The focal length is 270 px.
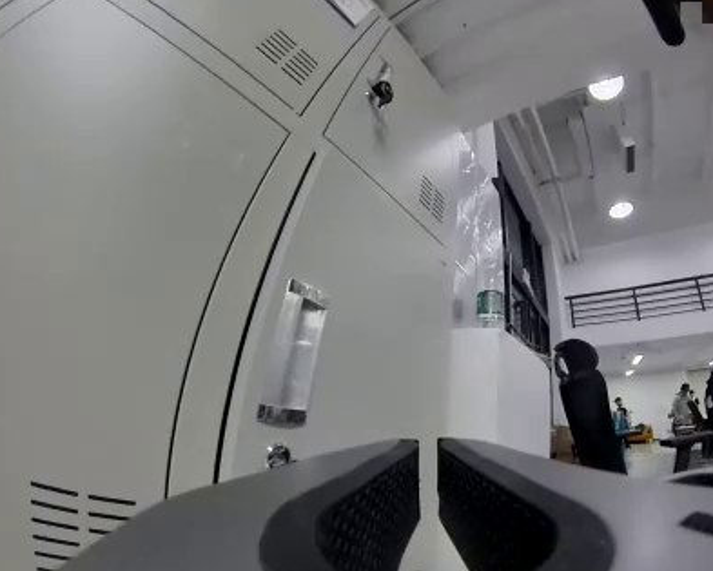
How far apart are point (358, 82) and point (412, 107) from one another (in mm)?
152

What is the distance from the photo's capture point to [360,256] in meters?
0.292

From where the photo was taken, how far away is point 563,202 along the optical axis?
4.005 metres

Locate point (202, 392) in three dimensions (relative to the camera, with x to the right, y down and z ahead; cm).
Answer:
(-10.8, 7.0, 17.7)

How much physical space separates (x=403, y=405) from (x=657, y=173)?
5956 mm

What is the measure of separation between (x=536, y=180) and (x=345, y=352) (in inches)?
202.38

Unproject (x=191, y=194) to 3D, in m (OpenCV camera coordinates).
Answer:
(-0.125, -0.067, 0.197)

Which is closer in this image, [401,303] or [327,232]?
[327,232]

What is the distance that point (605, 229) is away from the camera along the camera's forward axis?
13.770ft

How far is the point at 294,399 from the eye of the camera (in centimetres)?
20.4

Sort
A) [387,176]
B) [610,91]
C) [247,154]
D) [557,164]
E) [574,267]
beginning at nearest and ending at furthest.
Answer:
1. [247,154]
2. [387,176]
3. [610,91]
4. [557,164]
5. [574,267]

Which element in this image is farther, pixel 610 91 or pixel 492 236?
pixel 610 91

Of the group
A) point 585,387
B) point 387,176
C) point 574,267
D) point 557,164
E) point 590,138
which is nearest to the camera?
point 387,176

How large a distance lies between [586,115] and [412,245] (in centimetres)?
476.8

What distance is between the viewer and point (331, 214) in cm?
27.3

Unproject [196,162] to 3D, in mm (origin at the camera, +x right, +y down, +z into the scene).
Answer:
(-128, -95, 202)

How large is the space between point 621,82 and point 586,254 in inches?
148.31

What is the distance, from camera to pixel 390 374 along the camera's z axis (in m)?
0.289

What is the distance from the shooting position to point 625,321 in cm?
373.5

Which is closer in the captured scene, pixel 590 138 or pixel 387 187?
pixel 387 187

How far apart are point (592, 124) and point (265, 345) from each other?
510.1 centimetres

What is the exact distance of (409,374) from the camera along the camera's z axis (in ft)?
1.019

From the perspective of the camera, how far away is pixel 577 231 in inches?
178.17
